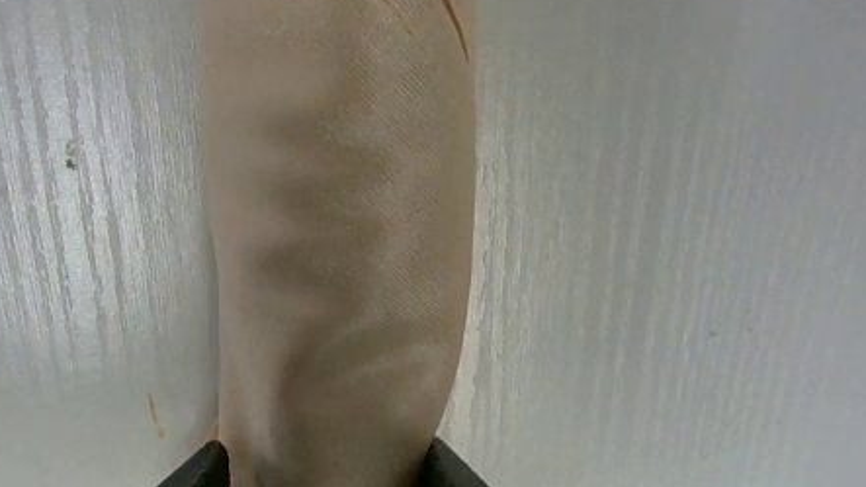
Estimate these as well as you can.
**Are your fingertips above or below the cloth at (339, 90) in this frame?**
Below.

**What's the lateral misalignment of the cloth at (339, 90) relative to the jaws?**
Right 0.4 centimetres.

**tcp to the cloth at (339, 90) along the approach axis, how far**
2.0 centimetres.

